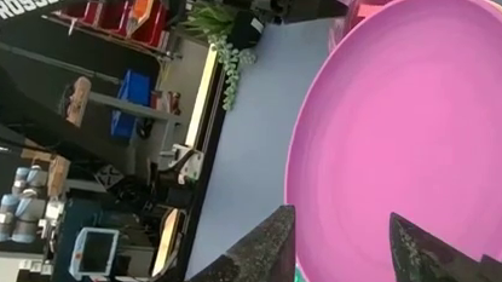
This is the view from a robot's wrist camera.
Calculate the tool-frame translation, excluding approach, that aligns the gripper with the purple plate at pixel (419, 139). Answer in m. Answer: Right 0.063 m; down 0.022 m.
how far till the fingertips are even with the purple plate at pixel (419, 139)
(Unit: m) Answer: 0.132 m.
